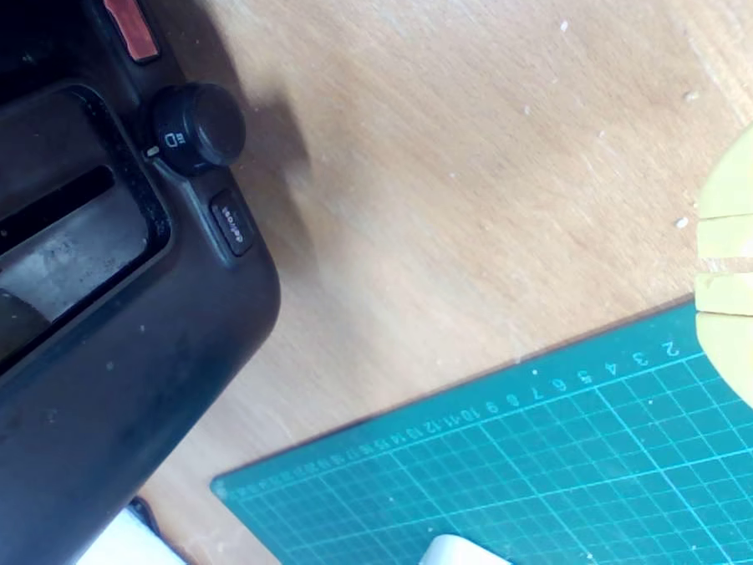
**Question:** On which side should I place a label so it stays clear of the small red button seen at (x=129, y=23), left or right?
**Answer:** right

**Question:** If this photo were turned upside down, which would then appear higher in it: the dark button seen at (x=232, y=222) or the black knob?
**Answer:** the dark button

